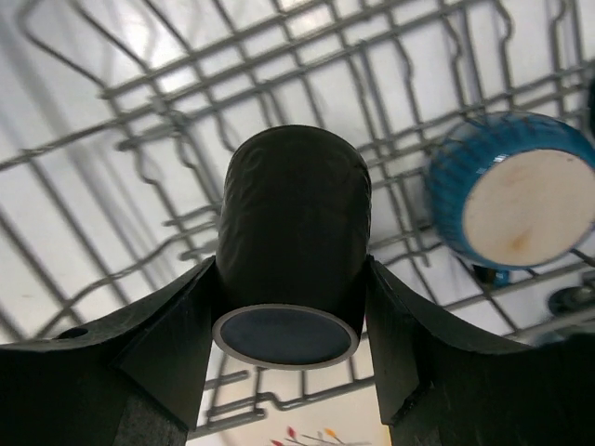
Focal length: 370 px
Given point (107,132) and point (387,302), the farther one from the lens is point (107,132).
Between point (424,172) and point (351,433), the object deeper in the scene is point (351,433).
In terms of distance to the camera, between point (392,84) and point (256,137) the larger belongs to point (392,84).
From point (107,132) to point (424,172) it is 20.0 cm.
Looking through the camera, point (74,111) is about 22.7 cm away.
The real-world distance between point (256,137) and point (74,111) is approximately 14.5 cm.
